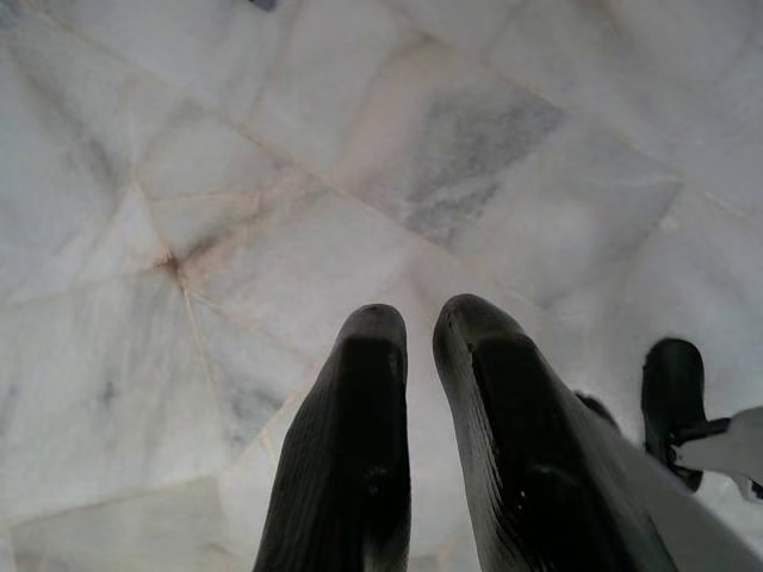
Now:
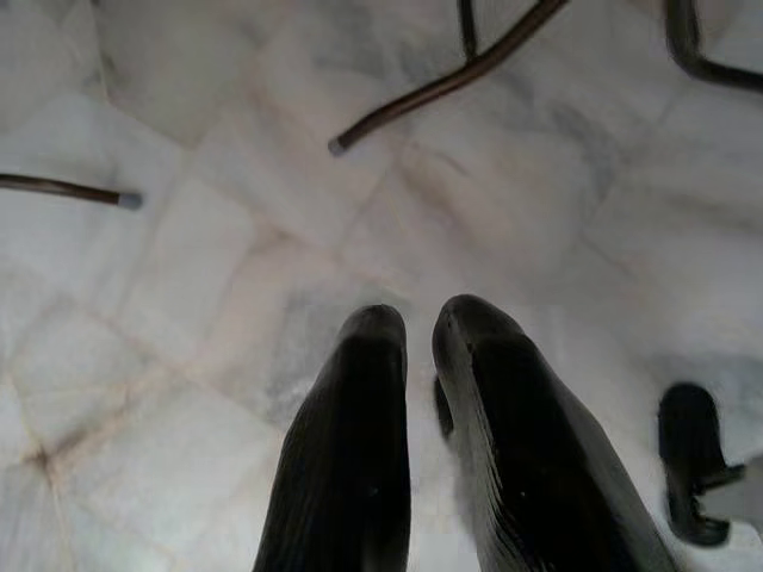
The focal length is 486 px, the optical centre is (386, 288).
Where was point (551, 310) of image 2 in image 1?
[714, 118]
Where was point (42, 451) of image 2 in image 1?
[172, 256]
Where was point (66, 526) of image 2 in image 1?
[199, 328]
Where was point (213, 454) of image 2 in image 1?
[352, 260]
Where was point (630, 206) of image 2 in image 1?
out of view
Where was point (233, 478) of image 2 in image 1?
[371, 283]
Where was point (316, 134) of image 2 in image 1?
out of view
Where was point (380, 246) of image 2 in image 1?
[533, 50]
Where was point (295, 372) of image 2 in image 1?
[439, 178]
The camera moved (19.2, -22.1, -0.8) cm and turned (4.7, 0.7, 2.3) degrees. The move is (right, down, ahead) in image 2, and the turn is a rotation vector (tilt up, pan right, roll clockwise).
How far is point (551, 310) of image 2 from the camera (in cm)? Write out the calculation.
Match in image 1: (714, 118)
Lens distortion: small
With the camera's turn undone = (714, 118) rotated by (-4.7, -0.7, -2.3) degrees = (691, 150)
Parallax in y = 150 − 310 = -160 px
Pixels from centre = 150 − 288 = -138 px
Depth = (focal length × move down − pixels from centre × move ahead) / parallax = (486 × (-22.1) − (-138) × (-0.8)) / (-160) = (-10740.6 − 110.4) / (-160) = -10851 / (-160) = 67.8 cm
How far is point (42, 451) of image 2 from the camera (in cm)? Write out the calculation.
Match in image 1: (172, 256)
Lens distortion: small
With the camera's turn undone = (172, 256) rotated by (-4.7, -0.7, -2.3) degrees = (165, 305)
Parallax in y = 305 − 451 = -146 px
Pixels from centre = 305 − 288 = 17 px
Depth = (focal length × move down − pixels from centre × move ahead) / parallax = (486 × (-22.1) − 17 × (-0.8)) / (-146) = (-10740.6 − (-13.6)) / (-146) = -10727 / (-146) = 73.5 cm
